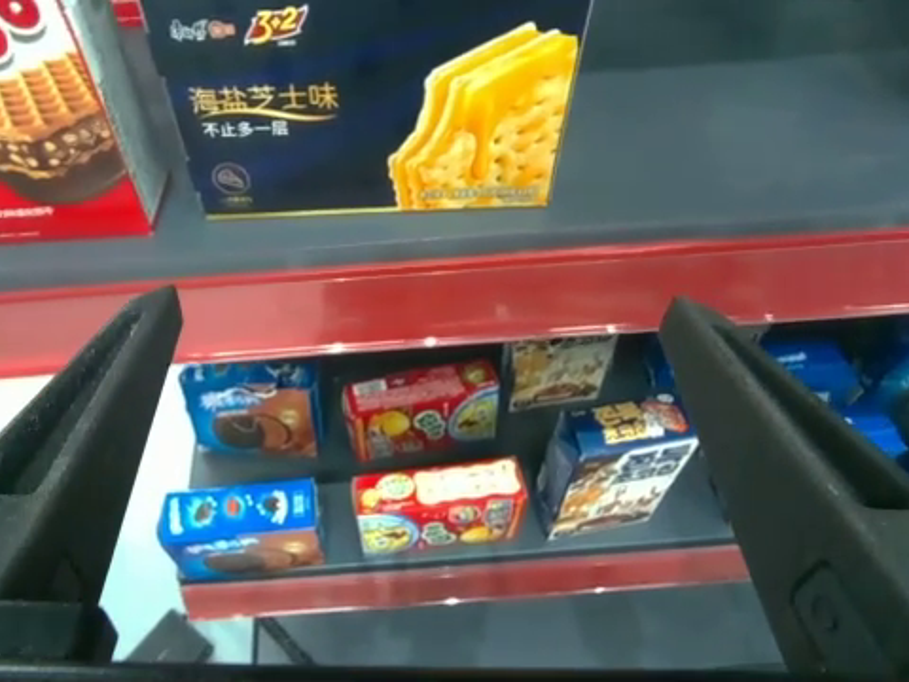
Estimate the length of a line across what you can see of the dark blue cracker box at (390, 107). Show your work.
Real size ≈ 15.5 cm
Edges: (173, 107), (569, 107)
Apparent size = 569 − 173 = 396 px
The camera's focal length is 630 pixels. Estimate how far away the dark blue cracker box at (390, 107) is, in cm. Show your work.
Depth = focal length × real size ÷ apparent size = 630 × 15.5 ÷ 396 = 24.7 cm
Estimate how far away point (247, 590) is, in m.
0.585
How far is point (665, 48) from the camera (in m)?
0.364
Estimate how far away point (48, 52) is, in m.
0.224
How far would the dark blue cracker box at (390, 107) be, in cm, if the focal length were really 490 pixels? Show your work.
Depth = focal length × real size ÷ apparent size = 490 × 15.5 ÷ 396 = 19.2 cm
